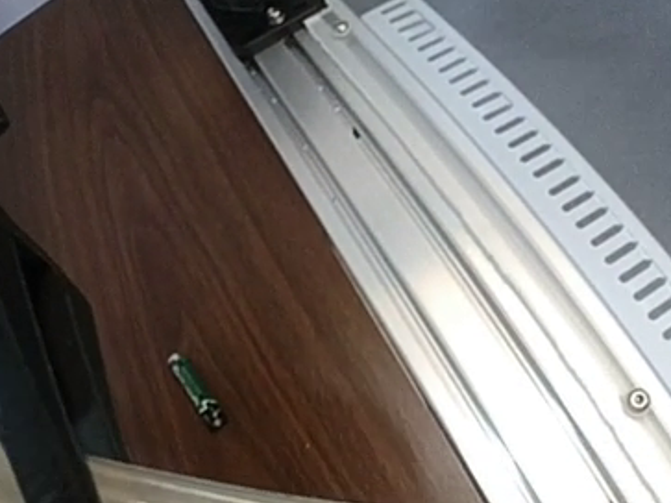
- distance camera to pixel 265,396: 279 mm.
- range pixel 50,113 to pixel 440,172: 298 mm.
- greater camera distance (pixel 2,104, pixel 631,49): Pixel 2,104.
